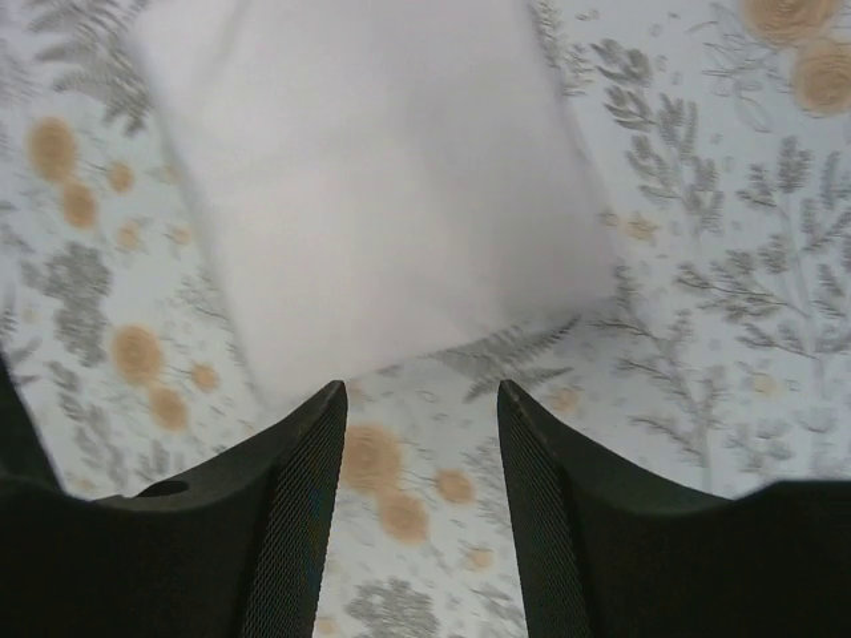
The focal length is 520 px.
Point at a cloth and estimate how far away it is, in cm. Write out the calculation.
Location: (396, 205)
Edges: (195, 210), (555, 96)
Size in pixels = √((555 − 195)² + (210 − 96)²) = 378 px
True size ≈ 22.0 cm
Depth = focal length × true size ÷ size in pixels = 520 × 22.0 ÷ 378 = 30.3 cm
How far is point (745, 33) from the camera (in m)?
0.236
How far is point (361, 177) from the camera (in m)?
0.291
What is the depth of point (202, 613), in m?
0.061
